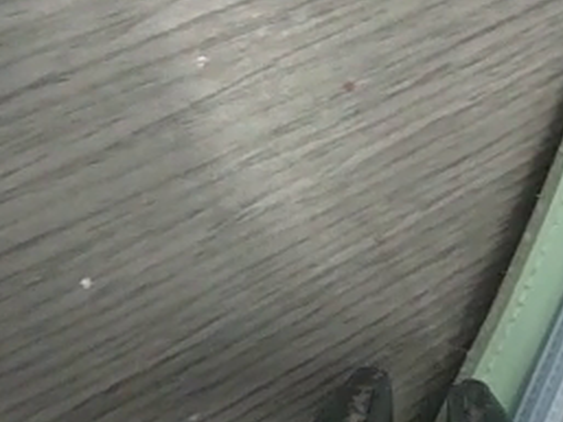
Prompt: Not the pixel distance, the real one: how far is pixel <18, 84> from pixel <384, 379>? Use centimeters. Return JSON.
Response: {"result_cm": 6.4}

Prompt: Not the pixel distance, the real one: how far is pixel <49, 151> from pixel <215, 357>? Use centimeters. Return JSON.
Response: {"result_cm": 3.7}

Prompt: Not the pixel distance, the real one: how far is pixel <299, 119> from pixel <204, 287>? Use centimeters. Return JSON.
Response: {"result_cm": 2.7}

Prompt: Checking: how far is pixel <268, 68> from my camera right now? Use centimeters. Return JSON.
Response: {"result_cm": 13.3}

Prompt: From this vantage point, how far off is pixel <215, 357>? Use centimeters. Return JSON.
Response: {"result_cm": 13.8}

Prompt: i need the depth for pixel <49, 151>
Use centimeters. Return JSON.
Response: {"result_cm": 12.4}

Prompt: Depth to pixel <384, 379>, please. Use centimeters. Return JSON.
Response: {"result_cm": 13.9}

Prompt: the depth at pixel <299, 119>? Use centimeters. Return JSON.
Response: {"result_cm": 13.7}

